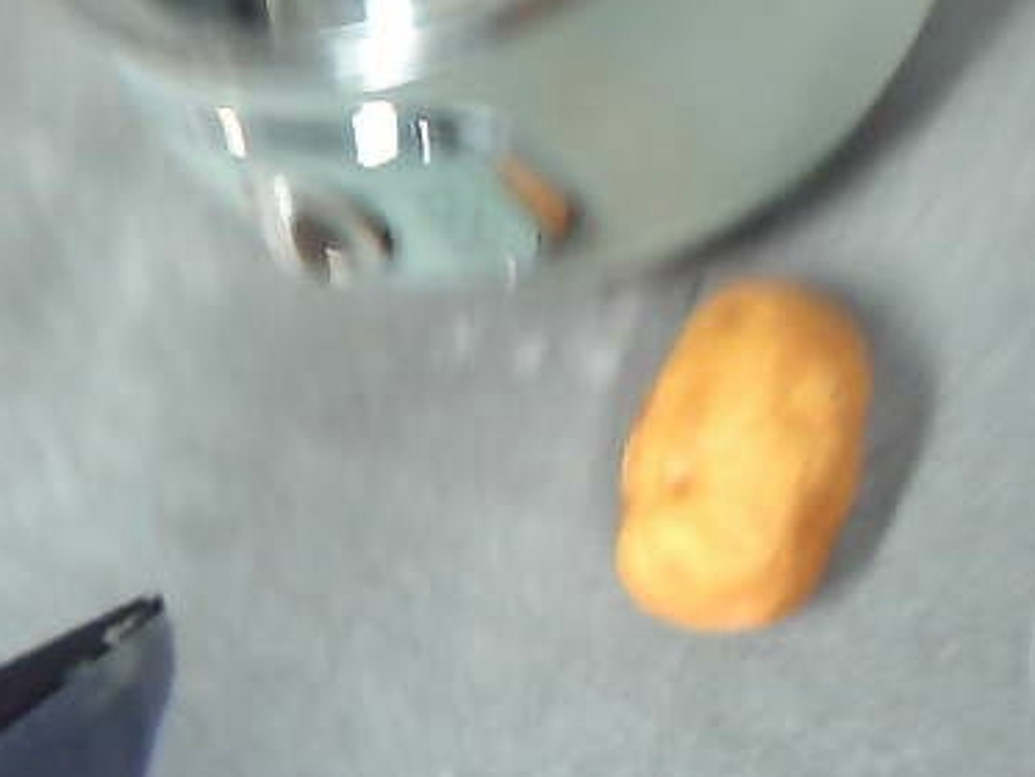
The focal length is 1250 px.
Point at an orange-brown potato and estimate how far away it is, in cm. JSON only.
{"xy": [739, 470], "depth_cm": 29.6}
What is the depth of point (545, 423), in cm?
37.5
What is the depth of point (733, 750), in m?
0.326
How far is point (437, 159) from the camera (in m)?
0.283
